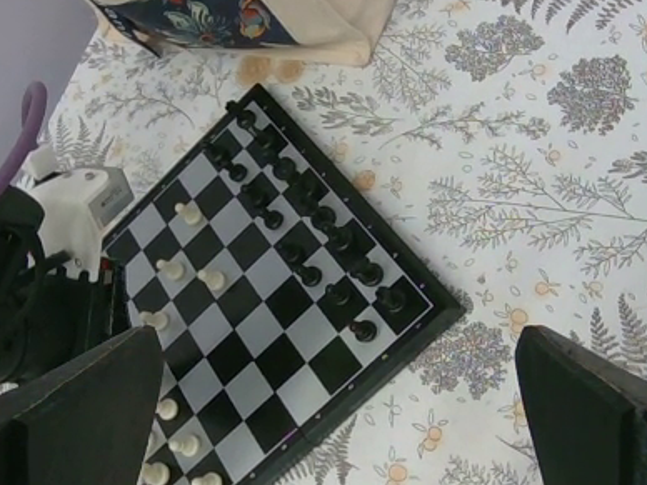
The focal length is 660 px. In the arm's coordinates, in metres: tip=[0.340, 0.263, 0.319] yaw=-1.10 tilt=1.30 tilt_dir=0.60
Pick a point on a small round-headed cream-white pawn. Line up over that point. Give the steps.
Small round-headed cream-white pawn: at (207, 484)
Going straight down, the gripper lands at: (552, 464)
Error right in the picture ≈ -0.239 m
Error up in the picture ≈ -0.003 m
Picture right, in the arm's axes = (cos(yaw), sin(yaw)) = (cos(-1.10), sin(-1.10)) = (0.454, -0.891)
Picture up, in the arm's axes = (-sin(yaw), cos(yaw)) = (0.891, 0.454)
Move = error right × picture right + error up × picture up = -0.239 × (0.454, -0.891) + (-0.003) × (0.891, 0.454) = (-0.111, 0.212) m
Target = tip + move = (0.340, 0.263) + (-0.111, 0.212) = (0.229, 0.475) m
Distance to move = √((-0.111)² + 0.212²) = 0.239 m
Already lined up (within 0.02 m)? 0.239 ≥ 0.02, so no
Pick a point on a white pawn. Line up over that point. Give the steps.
White pawn: at (174, 270)
Going straight down, the gripper lands at: (552, 464)
Error right in the picture ≈ -0.281 m
Error up in the picture ≈ 0.168 m
Picture right, in the arm's axes = (cos(yaw), sin(yaw)) = (cos(-1.10), sin(-1.10)) = (0.454, -0.891)
Picture up, in the arm's axes = (-sin(yaw), cos(yaw)) = (0.891, 0.454)
Move = error right × picture right + error up × picture up = -0.281 × (0.454, -0.891) + 0.168 × (0.891, 0.454) = (0.022, 0.327) m
Target = tip + move = (0.340, 0.263) + (0.022, 0.327) = (0.362, 0.590) m
Distance to move = √(0.022² + 0.327²) = 0.328 m
Already lined up (within 0.02 m)? 0.328 ≥ 0.02, so no
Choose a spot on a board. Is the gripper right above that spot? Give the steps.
Board: at (270, 370)
Going straight down, the gripper lands at: (552, 464)
Error right in the picture ≈ -0.189 m
Error up in the picture ≈ 0.075 m
Picture right, in the arm's axes = (cos(yaw), sin(yaw)) = (cos(-1.10), sin(-1.10)) = (0.454, -0.891)
Picture up, in the arm's axes = (-sin(yaw), cos(yaw)) = (0.891, 0.454)
Move = error right × picture right + error up × picture up = -0.189 × (0.454, -0.891) + 0.075 × (0.891, 0.454) = (-0.019, 0.202) m
Target = tip + move = (0.340, 0.263) + (-0.019, 0.202) = (0.321, 0.465) m
Distance to move = √((-0.019)² + 0.202²) = 0.203 m
Lined up (within 0.02 m)? 0.203 ≥ 0.02, so no
